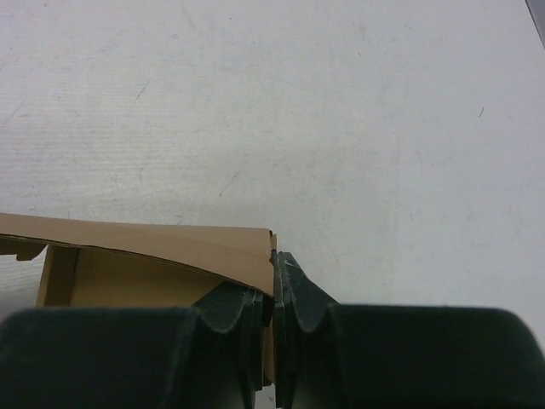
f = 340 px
**What's the difference between how far pixel x=544, y=262 is and how far pixel x=180, y=336 is from the camera? I need it in meters.**
0.265 meters

**does the camera sit more than 0.4 meters from pixel x=443, y=158
(Y/N)**
N

**Estimate how far from the lens pixel x=357, y=141 is. I need it in meters.**
0.288 meters

**Checking: how far is pixel x=507, y=262 from my camera right now? I need it in meters.**
0.289 meters

